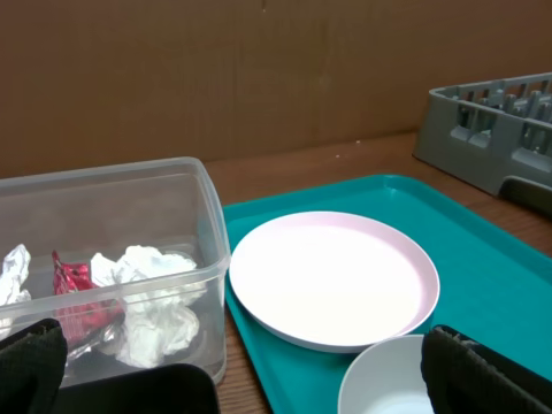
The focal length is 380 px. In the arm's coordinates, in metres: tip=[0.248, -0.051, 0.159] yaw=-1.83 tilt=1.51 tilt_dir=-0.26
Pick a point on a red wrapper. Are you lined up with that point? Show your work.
Red wrapper: at (85, 317)
Going straight down, the gripper lands: below the picture
Offset right in the picture ≈ -0.097 m
Offset up in the picture ≈ 0.093 m
Picture right, in the arm's axes = (cos(yaw), sin(yaw)) = (cos(-1.83), sin(-1.83)) = (-0.256, -0.967)
Picture up, in the arm's axes = (-sin(yaw), cos(yaw)) = (0.967, -0.256)
Move = offset right × picture right + offset up × picture up = -0.097 × (-0.256, -0.967) + 0.093 × (0.967, -0.256) = (0.115, 0.070) m
New position = tip + move = (0.248, -0.051) + (0.115, 0.070) = (0.363, 0.019) m
Distance to move = √(0.115² + 0.070²) = 0.135 m
Lined up (within 0.02 m)? 0.135 ≥ 0.02, so no
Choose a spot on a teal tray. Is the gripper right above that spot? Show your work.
Teal tray: at (519, 303)
Going straight down, the gripper lands: below the picture
Offset right in the picture ≈ 0.235 m
Offset up in the picture ≈ 0.175 m
Picture right, in the arm's axes = (cos(yaw), sin(yaw)) = (cos(-1.83), sin(-1.83)) = (-0.256, -0.967)
Picture up, in the arm's axes = (-sin(yaw), cos(yaw)) = (0.967, -0.256)
Move = offset right × picture right + offset up × picture up = 0.235 × (-0.256, -0.967) + 0.175 × (0.967, -0.256) = (0.109, -0.272) m
New position = tip + move = (0.248, -0.051) + (0.109, -0.272) = (0.357, -0.323) m
Distance to move = √(0.109² + (-0.272)²) = 0.293 m
Lined up (within 0.02 m)? 0.293 ≥ 0.02, so no
